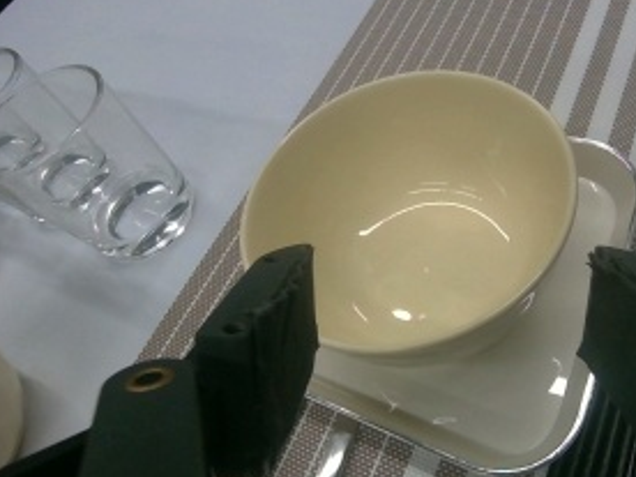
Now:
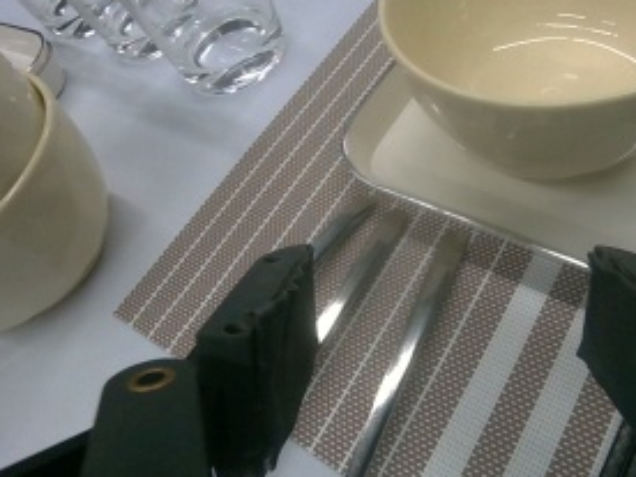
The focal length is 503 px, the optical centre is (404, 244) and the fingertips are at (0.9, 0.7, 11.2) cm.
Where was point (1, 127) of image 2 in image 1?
out of view
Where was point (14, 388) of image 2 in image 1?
out of view
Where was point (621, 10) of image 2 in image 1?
[479, 178]
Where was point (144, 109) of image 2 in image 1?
[62, 279]
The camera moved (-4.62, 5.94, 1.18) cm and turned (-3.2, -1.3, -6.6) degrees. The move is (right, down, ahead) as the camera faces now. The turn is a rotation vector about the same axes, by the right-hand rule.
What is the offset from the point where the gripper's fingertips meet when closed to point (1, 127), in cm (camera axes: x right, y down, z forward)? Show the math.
Same point in image 1: out of view, so can't triangulate
Depth by eye ≈ 17.2 cm
Right of the camera ≈ -14.0 cm
Down from the camera ≈ -4.0 cm
From the fingertips = (right, down, depth) − fingertips = (-14.0, -4.0, 17.2) − (0.9, 0.7, 11.2) = (-14.9, -4.7, 6.0) cm
Is that point where the fingertips would close? no
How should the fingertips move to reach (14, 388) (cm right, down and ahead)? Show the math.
Same point in image 1: out of view, so can't triangulate
Depth by eye ≈ 21.1 cm
Right of the camera ≈ -16.6 cm
Down from the camera ≈ 6.1 cm
From the fingertips = (right, down, depth) − fingertips = (-16.6, 6.1, 21.1) − (0.9, 0.7, 11.2) = (-17.5, 5.4, 9.9) cm
Is that point where the fingertips would close? no
